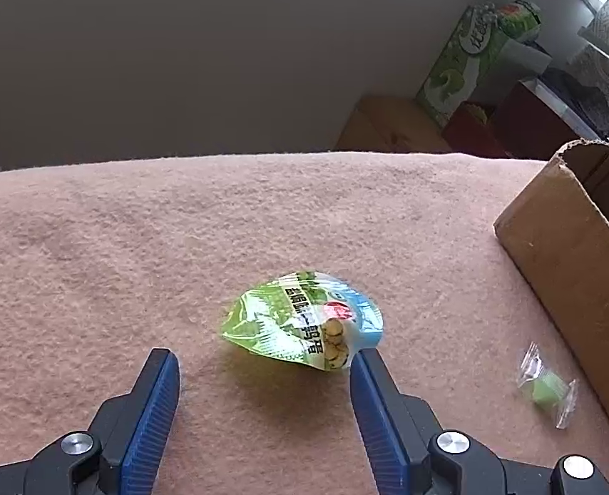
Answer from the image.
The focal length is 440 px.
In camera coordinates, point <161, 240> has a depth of 16 centimetres.
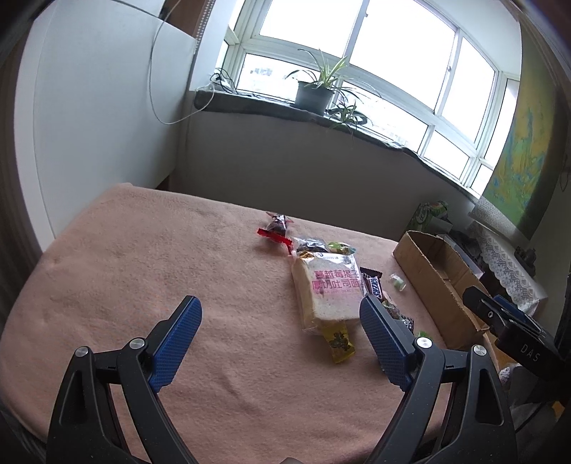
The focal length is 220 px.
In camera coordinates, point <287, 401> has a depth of 16 centimetres.
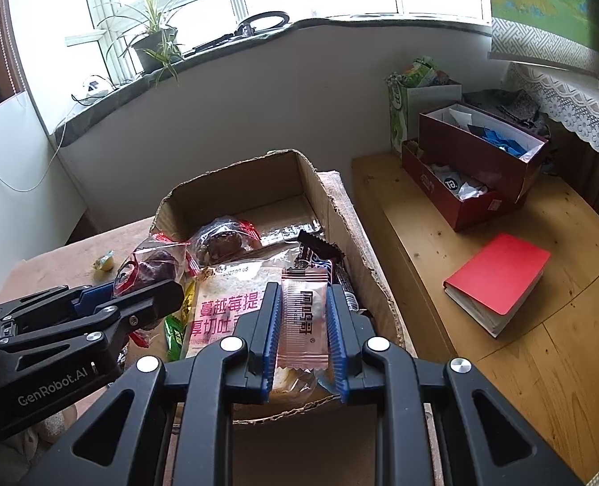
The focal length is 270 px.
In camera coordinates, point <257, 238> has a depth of 28 centimetres.
